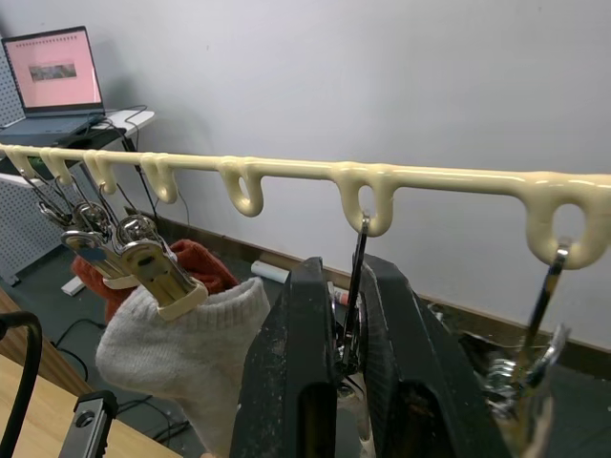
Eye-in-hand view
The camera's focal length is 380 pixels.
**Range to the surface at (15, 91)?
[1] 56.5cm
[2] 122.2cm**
[2]

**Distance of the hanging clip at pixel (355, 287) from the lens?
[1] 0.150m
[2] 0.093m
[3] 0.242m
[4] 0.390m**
[2]

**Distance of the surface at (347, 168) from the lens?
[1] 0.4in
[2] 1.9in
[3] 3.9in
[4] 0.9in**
[3]

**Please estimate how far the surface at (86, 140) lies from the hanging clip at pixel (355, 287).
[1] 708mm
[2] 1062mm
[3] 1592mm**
[2]

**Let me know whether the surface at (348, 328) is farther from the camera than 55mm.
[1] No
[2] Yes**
[2]

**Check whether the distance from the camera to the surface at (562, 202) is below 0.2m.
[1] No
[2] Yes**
[2]

